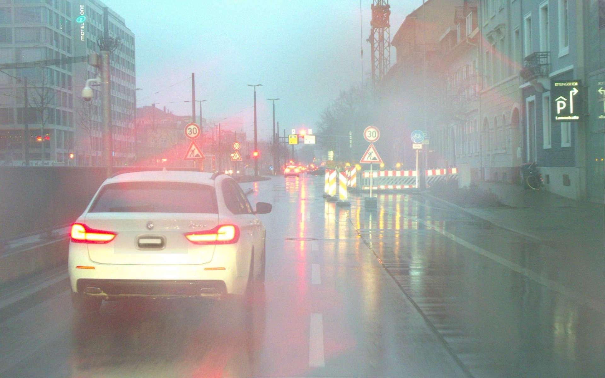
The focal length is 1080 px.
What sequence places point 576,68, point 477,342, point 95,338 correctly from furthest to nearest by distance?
point 477,342, point 576,68, point 95,338

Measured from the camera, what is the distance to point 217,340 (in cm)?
958

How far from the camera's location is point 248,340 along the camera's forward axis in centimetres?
958

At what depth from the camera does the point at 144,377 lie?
9500 millimetres

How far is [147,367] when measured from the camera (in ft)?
31.2

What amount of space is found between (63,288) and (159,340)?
3.20 ft

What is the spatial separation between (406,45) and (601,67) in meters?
7.01

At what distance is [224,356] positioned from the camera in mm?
9527

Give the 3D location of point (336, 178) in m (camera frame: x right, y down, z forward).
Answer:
(1.57, -0.28, 47.41)

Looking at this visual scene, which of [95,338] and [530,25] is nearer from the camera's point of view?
[95,338]

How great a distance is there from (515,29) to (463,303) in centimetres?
1445

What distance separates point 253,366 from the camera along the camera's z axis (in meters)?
9.58

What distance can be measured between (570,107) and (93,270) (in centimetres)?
3131

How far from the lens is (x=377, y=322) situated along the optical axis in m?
39.6

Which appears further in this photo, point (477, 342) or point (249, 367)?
point (477, 342)

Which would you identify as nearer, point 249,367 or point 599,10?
point 249,367

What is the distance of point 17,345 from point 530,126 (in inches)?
1681

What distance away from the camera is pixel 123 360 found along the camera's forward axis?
9.55 m

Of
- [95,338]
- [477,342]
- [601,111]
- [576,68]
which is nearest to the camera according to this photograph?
[95,338]

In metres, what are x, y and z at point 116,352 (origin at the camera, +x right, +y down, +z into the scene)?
(-1.62, 1.46, 9.51)

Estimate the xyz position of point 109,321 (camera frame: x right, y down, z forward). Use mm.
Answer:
(-1697, 1200, 9581)

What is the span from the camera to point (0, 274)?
11570 millimetres

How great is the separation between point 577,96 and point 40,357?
105 feet
